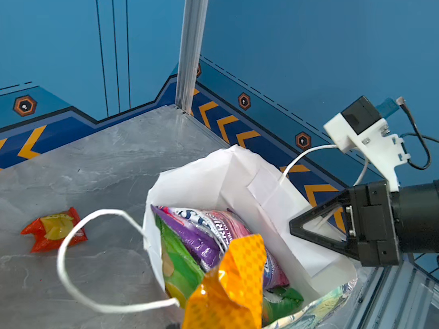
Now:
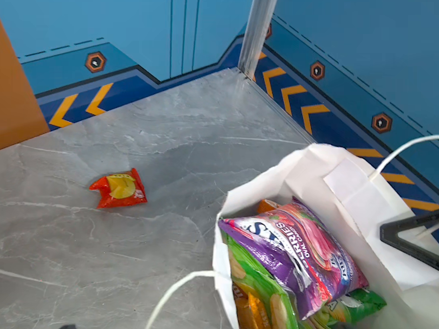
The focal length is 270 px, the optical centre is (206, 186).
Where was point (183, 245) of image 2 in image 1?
[129, 278]
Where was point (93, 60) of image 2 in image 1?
[22, 104]
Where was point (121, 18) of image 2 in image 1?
[49, 62]
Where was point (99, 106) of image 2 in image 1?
[33, 149]
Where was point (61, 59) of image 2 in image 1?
out of view
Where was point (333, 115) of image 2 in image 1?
[264, 138]
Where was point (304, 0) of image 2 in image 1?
[224, 42]
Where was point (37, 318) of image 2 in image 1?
out of view
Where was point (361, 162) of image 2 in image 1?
[271, 168]
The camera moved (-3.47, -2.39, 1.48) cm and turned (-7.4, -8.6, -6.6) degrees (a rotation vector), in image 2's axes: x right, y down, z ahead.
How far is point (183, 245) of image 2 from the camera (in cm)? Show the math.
Same point in image 1: (129, 278)
Lens distortion: small, but non-square pixels can throw off triangulation
Estimated depth ~ 50.5 cm
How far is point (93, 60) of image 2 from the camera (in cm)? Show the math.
Same point in image 1: (22, 104)
Lens distortion: small, but non-square pixels can throw off triangulation
Estimated depth ~ 57.5 cm
